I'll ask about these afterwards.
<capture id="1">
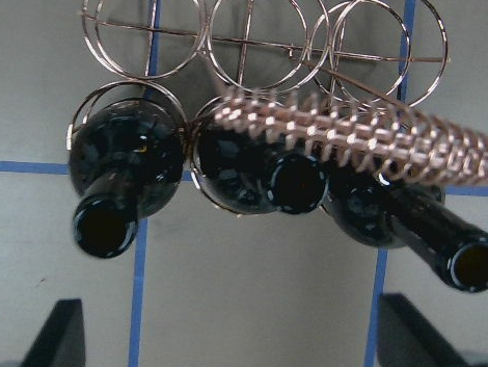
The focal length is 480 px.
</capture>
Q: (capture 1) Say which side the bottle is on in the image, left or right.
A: left
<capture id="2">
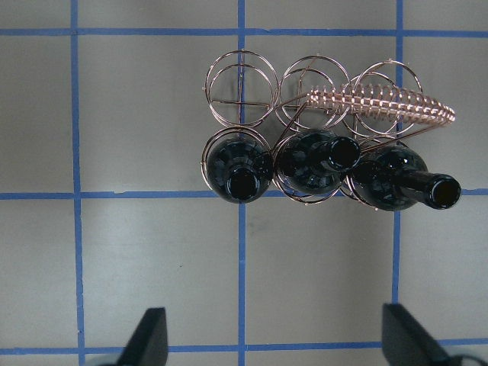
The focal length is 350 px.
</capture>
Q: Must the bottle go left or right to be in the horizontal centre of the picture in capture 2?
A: left
